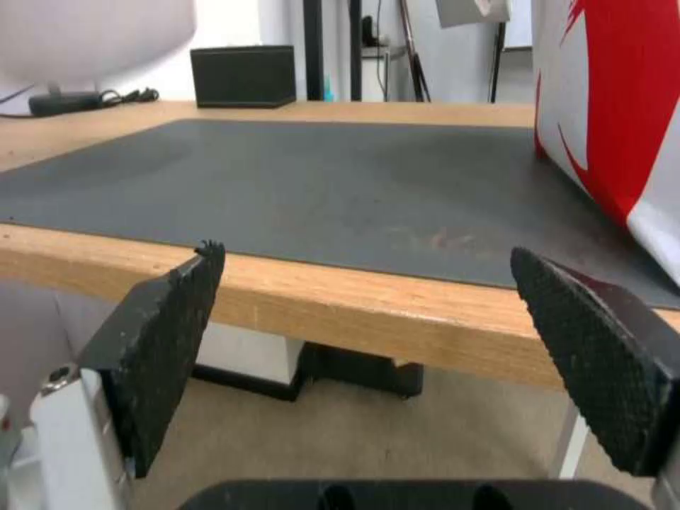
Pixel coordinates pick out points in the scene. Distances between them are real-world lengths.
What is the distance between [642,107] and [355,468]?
3.213 ft

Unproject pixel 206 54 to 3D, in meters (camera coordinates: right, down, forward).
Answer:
(-0.291, -0.322, 0.743)

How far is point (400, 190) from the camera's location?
0.314 m

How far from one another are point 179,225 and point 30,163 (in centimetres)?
33.3

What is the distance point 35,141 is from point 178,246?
507 millimetres

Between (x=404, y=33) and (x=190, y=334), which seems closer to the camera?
(x=190, y=334)

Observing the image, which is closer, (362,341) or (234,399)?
(362,341)

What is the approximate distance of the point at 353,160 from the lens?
15.67 inches

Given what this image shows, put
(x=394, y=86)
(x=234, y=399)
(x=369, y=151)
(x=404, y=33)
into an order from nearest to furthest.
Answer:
(x=369, y=151) < (x=234, y=399) < (x=394, y=86) < (x=404, y=33)

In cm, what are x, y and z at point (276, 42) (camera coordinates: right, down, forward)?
(-17.0, -41.8, 91.0)

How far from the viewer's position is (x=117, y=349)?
0.072 meters

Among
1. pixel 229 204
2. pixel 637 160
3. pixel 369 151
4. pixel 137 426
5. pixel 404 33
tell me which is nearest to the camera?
pixel 137 426

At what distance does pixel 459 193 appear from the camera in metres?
0.305

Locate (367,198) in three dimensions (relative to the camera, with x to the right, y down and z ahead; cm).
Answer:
(2.3, -3.6, 30.4)

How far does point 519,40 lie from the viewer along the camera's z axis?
2436 millimetres

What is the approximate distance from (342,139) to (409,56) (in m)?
2.314

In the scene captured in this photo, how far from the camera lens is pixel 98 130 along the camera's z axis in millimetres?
615

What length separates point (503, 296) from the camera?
18.9cm

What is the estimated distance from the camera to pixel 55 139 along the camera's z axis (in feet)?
1.840

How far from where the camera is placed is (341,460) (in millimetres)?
1017

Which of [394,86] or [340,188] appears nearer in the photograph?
[340,188]

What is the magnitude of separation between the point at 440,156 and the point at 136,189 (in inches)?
12.98

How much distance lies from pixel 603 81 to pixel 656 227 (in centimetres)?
7.3
